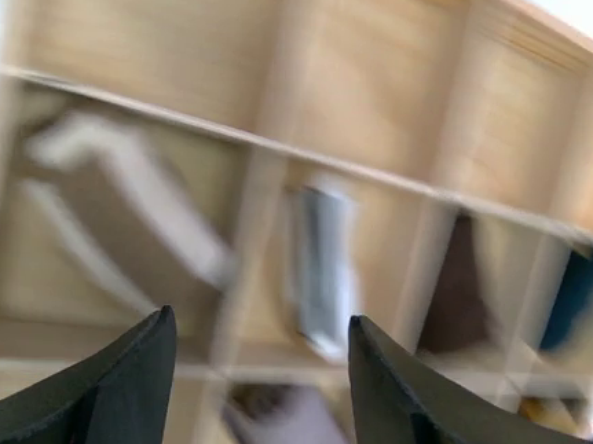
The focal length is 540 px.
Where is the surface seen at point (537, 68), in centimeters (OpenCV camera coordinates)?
(15.8, -10.1, 36.3)

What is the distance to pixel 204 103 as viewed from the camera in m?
0.270

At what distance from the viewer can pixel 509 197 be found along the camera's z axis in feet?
1.216

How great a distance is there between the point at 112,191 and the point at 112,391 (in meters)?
0.133

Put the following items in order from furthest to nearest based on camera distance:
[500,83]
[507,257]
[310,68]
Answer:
[507,257] → [500,83] → [310,68]

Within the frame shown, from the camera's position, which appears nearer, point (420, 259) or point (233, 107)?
point (233, 107)

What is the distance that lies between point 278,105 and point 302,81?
0.72 inches

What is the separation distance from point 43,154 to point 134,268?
5.7cm

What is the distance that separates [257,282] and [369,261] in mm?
68

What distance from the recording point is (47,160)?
7.79 inches

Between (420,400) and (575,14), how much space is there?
0.389 m

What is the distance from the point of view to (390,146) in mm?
326

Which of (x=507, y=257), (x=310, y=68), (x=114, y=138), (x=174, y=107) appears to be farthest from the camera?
(x=507, y=257)

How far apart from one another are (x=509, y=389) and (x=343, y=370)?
14.2 cm

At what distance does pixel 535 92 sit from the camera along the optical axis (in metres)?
0.366

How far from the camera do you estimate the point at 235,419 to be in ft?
0.903

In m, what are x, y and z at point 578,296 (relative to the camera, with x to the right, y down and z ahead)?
(0.200, 0.053, 0.382)

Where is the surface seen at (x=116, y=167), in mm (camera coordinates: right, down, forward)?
(-70, -21, 210)

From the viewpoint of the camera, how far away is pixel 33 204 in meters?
0.235

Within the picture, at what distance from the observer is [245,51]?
0.901 feet

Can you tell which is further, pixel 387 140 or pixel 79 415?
pixel 387 140

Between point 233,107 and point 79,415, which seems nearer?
point 79,415

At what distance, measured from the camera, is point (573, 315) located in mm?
384
